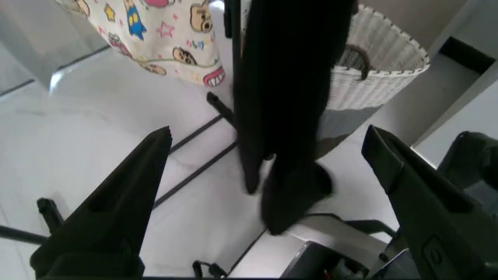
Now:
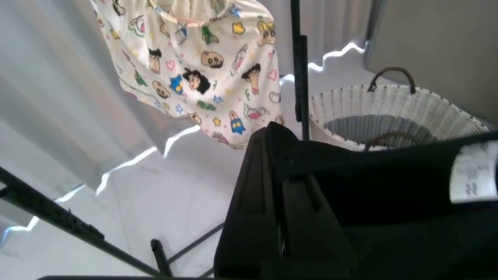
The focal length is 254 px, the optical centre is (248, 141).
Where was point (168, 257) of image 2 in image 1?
[65, 217]
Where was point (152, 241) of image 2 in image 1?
[40, 201]
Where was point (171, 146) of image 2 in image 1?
[60, 80]
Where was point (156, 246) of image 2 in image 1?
[46, 207]
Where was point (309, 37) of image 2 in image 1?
out of view
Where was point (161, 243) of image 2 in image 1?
[54, 203]
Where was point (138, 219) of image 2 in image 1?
[15, 176]
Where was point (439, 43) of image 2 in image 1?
out of view
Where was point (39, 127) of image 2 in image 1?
out of view
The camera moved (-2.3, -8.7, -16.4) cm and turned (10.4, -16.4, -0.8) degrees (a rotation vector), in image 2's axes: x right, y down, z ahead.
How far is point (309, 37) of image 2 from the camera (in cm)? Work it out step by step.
Same point in image 1: out of view, so can't triangulate
Depth ≈ 158.7 cm
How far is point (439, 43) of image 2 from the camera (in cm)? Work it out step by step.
Same point in image 1: out of view, so can't triangulate
Depth ≈ 127.1 cm
